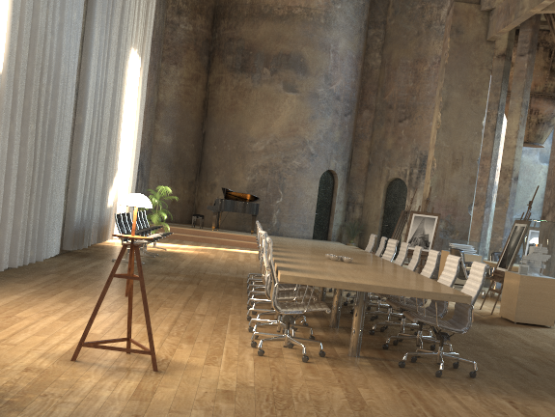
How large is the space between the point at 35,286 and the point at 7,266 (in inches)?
35.6

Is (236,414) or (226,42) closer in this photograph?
(236,414)

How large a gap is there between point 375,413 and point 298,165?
21.2 m

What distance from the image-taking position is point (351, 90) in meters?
27.7

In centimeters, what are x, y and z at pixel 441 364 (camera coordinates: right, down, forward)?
(143, 136, 731)

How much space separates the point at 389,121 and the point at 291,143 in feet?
11.5

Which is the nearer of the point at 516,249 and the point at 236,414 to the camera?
the point at 236,414

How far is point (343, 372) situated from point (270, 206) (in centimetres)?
1959

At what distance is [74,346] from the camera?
676 centimetres

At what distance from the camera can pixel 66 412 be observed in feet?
15.7

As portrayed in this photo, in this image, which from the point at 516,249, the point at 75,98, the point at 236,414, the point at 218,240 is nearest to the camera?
the point at 236,414

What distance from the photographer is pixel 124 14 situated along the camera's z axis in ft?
57.7

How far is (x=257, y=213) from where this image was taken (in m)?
25.4

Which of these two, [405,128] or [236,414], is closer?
[236,414]

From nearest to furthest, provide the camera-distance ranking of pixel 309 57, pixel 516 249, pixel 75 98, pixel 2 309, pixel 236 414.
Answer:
pixel 236 414 → pixel 2 309 → pixel 75 98 → pixel 309 57 → pixel 516 249

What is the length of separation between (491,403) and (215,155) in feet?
70.3

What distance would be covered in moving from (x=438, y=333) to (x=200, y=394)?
9.28 feet

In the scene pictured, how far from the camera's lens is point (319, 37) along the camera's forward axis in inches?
1051

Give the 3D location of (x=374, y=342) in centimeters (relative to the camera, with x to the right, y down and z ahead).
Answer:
(103, 142, 892)

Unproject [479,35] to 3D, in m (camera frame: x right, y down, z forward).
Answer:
(4.71, -4.02, 20.21)

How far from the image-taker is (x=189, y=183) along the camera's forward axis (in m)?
27.8

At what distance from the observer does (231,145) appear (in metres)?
27.0

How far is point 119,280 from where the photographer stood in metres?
11.9
